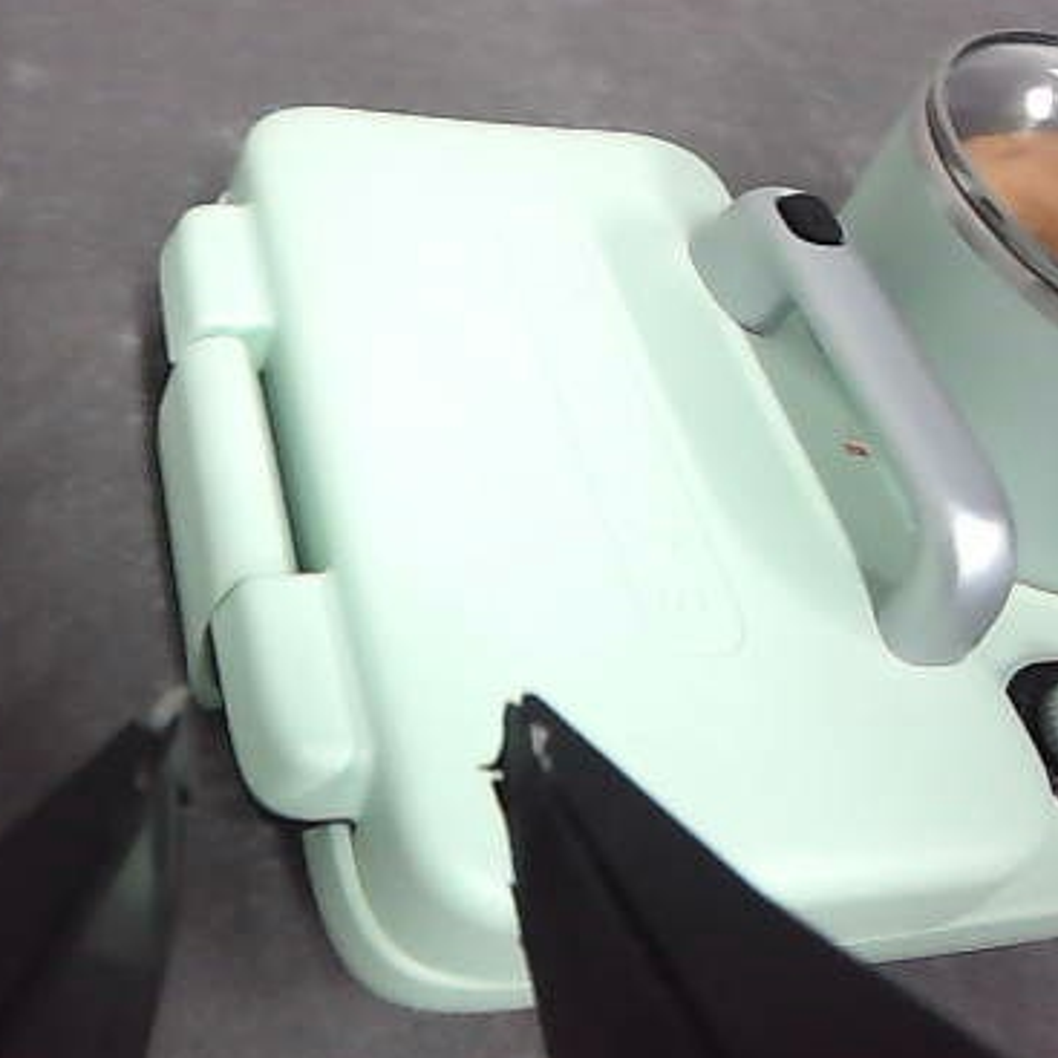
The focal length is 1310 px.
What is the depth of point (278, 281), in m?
0.354
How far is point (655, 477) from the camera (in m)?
0.334
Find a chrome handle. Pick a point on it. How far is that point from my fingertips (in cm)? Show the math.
Where the fingertips would meet: pixel (347, 692), depth ≈ 13.3 cm
Chrome handle: pixel (771, 255), depth ≈ 36.3 cm
Forward = object depth - fingertip depth = 36.3 - 13.3 = 23.0 cm
Right of the fingertips ≈ 11.7 cm
Down from the fingertips ≈ -7.5 cm
Distance = √(forward² + right² + down²) = √(23.0² + 11.7² + (-7.5)²) = 26.9 cm
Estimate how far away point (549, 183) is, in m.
0.406
